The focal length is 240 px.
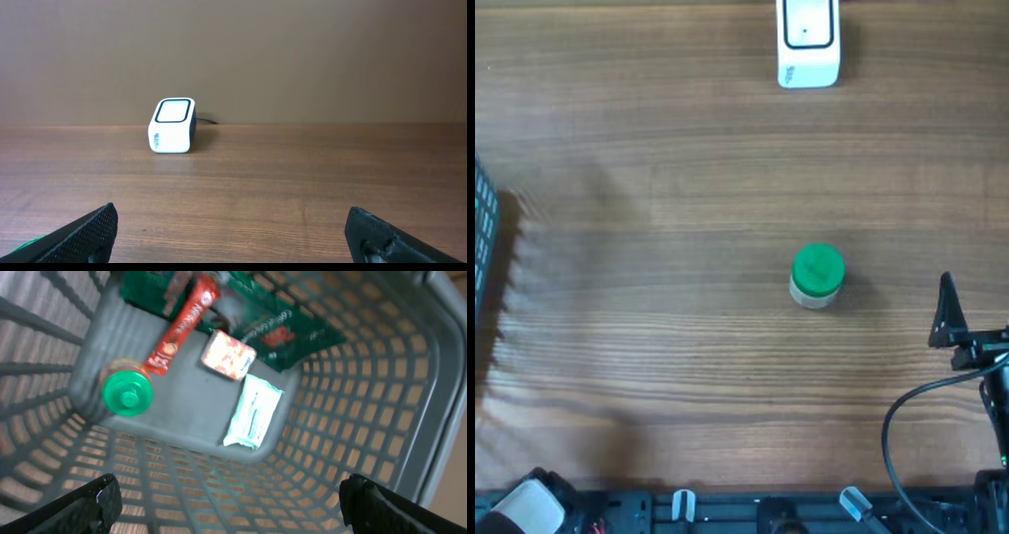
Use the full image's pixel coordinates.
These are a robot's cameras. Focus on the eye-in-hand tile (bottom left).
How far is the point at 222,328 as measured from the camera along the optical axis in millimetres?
357

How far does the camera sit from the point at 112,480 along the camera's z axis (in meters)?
0.092

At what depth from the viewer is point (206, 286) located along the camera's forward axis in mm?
278

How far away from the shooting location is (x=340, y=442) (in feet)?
1.186

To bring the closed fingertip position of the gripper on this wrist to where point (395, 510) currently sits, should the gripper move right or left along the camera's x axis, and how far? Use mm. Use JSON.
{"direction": "right", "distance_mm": 48}

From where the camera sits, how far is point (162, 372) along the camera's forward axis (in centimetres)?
34.8

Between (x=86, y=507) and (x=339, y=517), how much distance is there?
0.323 meters

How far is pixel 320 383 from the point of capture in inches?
16.48

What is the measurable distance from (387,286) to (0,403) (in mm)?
326

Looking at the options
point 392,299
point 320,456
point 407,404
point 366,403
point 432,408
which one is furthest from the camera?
point 320,456

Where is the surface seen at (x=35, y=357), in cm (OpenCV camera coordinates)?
(-15.6, -3.6, 18.5)

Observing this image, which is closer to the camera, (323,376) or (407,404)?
(407,404)

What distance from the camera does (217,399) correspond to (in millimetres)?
401

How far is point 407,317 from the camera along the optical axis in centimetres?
25.1

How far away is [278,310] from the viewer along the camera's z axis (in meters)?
0.303

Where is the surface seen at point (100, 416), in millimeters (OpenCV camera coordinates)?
(-185, 18, 325)

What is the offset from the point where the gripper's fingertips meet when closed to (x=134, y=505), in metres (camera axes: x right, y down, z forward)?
(-0.082, 0.052, 0.100)

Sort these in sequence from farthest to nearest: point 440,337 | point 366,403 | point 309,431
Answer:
point 309,431 → point 366,403 → point 440,337

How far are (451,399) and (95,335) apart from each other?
0.439 metres

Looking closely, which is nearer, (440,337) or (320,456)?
(440,337)

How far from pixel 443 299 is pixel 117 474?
343 millimetres

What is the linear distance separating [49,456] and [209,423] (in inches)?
9.10

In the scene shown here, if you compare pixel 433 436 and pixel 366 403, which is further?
pixel 366 403

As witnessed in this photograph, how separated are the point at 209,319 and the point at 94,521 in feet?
0.988

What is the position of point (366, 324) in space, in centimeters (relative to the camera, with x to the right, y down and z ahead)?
(16.2, -9.6, 28.9)

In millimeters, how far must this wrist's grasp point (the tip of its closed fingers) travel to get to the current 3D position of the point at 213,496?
186

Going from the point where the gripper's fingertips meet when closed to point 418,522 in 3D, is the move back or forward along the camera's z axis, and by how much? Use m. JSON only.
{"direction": "back", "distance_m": 0.035}
